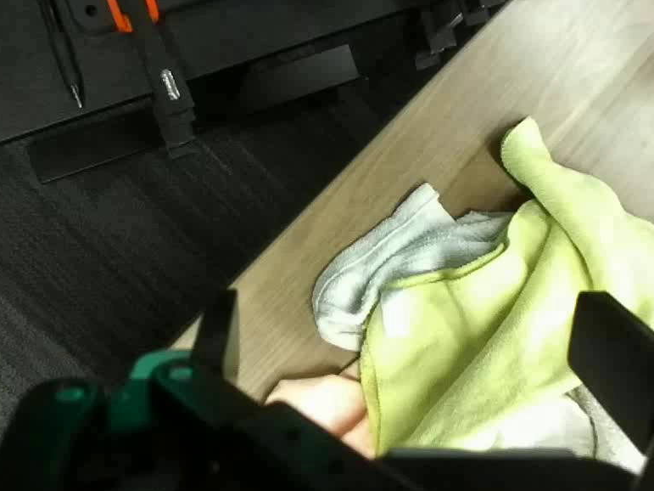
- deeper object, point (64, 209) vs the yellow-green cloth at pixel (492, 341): Point (64, 209)
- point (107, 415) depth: 4.3 inches
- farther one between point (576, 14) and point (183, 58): Point (576, 14)
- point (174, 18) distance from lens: 16.2 inches
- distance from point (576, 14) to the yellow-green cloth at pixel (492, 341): 12.0 inches
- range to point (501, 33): 20.8 inches
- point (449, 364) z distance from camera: 18.2 inches
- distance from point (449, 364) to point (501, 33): 11.0 inches
